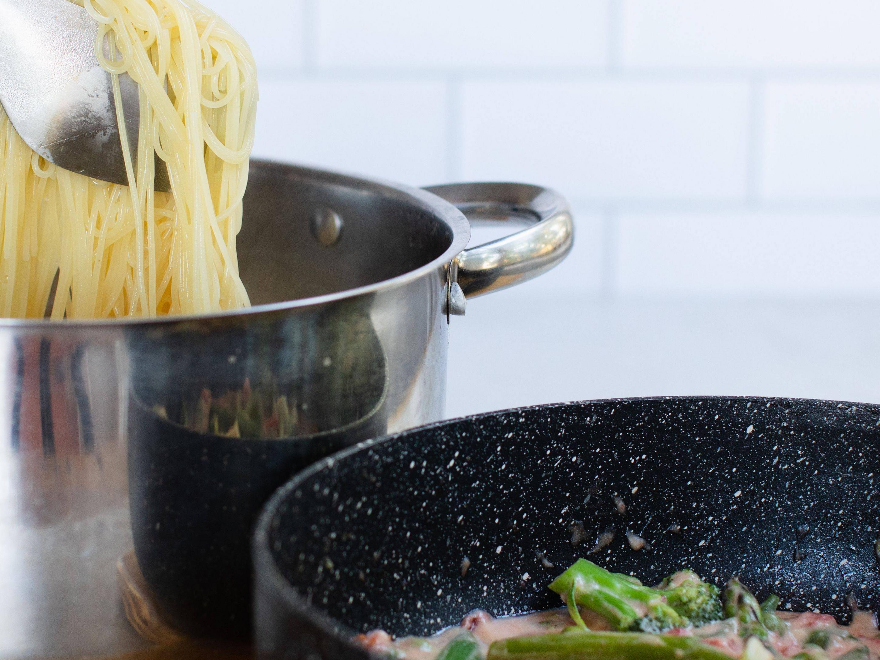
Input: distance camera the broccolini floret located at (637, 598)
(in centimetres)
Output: Approximately 48cm.
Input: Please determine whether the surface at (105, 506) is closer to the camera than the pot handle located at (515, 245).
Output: Yes.
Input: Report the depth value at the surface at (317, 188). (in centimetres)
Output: Approximately 62cm.
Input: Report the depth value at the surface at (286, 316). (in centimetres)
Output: Approximately 44cm.
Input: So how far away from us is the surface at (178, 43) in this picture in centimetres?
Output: Approximately 59cm.
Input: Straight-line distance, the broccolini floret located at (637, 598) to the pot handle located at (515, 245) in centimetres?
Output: Approximately 12cm.
